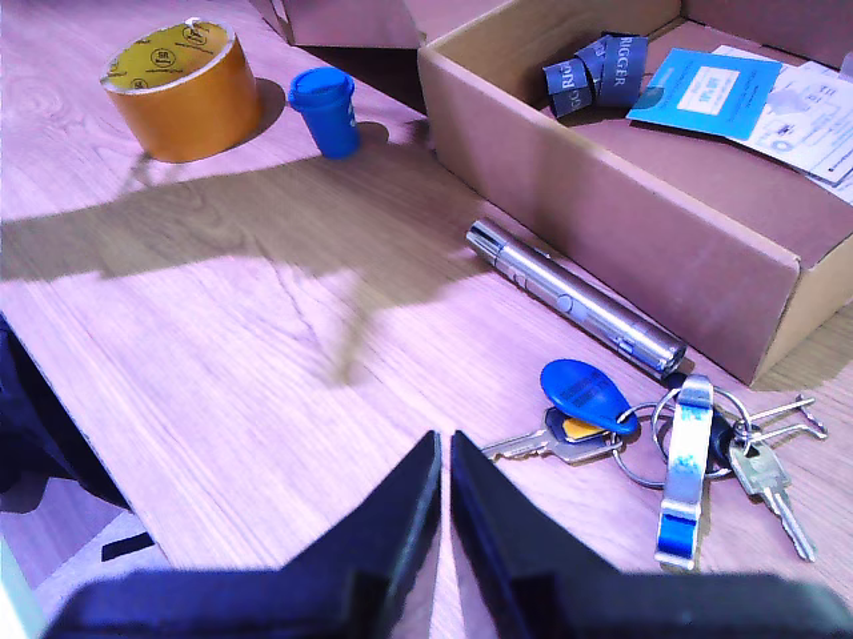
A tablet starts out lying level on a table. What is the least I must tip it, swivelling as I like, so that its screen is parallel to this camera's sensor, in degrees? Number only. 39
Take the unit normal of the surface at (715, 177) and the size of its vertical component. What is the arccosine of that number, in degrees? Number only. 0
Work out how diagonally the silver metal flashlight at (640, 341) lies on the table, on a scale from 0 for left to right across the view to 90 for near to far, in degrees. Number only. 49
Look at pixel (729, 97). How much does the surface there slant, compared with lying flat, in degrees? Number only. 2
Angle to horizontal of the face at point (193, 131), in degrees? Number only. 81
